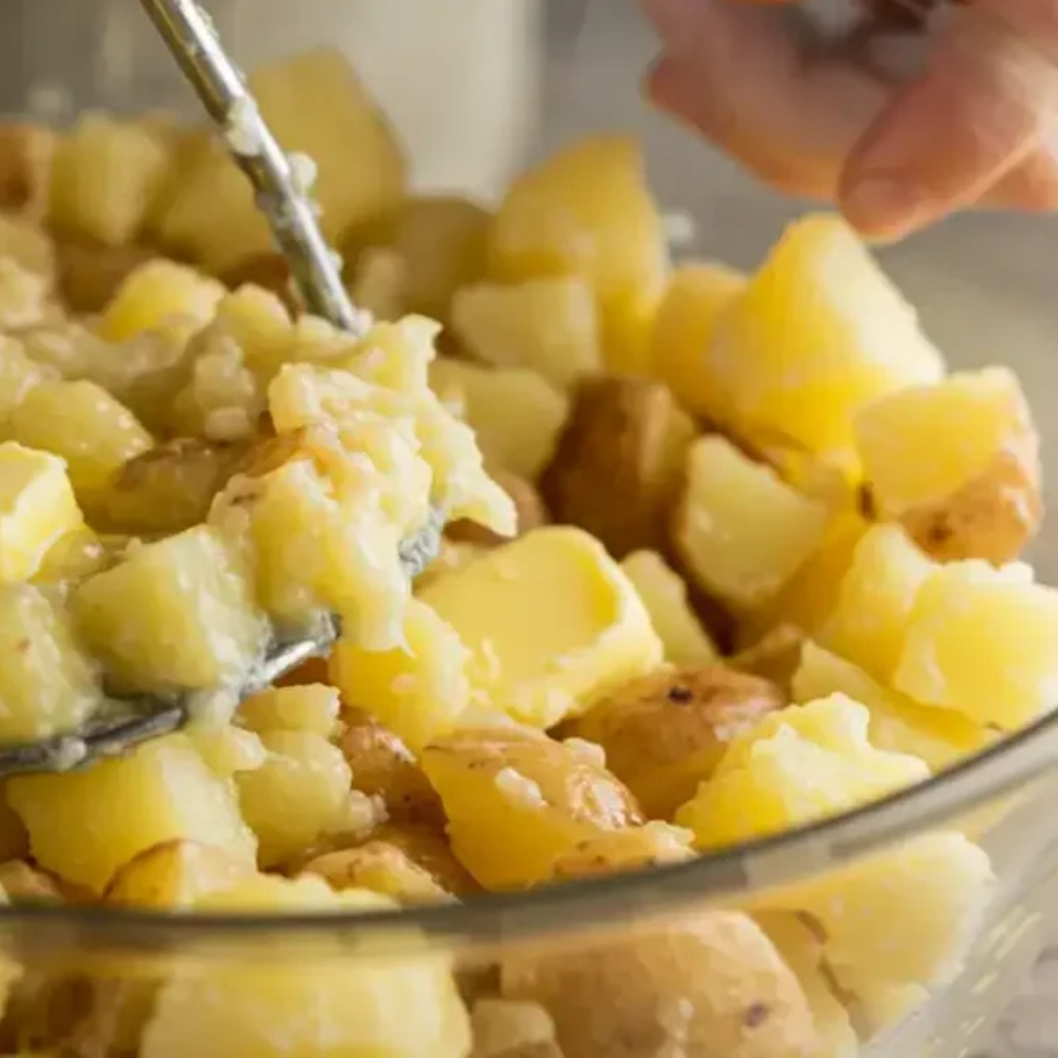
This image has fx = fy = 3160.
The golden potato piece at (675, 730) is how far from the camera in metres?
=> ~0.404 m
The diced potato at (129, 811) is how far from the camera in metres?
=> ~0.370 m
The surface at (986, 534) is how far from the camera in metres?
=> ~0.444 m
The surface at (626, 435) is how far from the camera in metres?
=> ~0.475 m
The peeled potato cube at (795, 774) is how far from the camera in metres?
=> ~0.374 m
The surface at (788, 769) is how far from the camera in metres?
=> ~0.375 m
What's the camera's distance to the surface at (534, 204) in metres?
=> ~0.515 m
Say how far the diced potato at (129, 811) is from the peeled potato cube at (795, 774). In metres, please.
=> ~0.079 m
